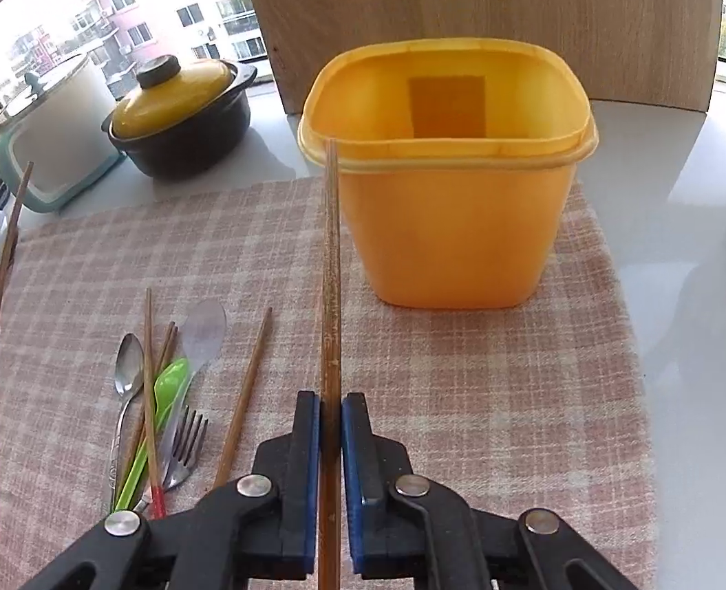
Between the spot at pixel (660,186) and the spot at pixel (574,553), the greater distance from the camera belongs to the spot at pixel (660,186).
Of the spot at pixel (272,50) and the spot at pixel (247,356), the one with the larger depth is the spot at pixel (272,50).
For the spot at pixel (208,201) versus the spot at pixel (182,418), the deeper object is the spot at pixel (208,201).
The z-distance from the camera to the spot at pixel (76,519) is 22.6 centimeters.
